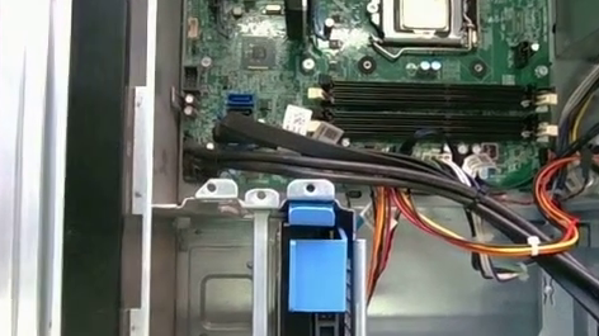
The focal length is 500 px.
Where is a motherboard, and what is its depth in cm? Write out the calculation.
Position in the image: (378, 20)
Edge pixels: (184, 39), (550, 39)
Span in the image = 550 - 184 = 366 px
Actual span: about 24.6 cm
Depth = focal length * actual span / span in the image = 500 * 24.6 / 366 = 33.6 cm
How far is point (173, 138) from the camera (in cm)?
29.8
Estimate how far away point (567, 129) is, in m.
0.33
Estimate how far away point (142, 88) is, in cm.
17.3
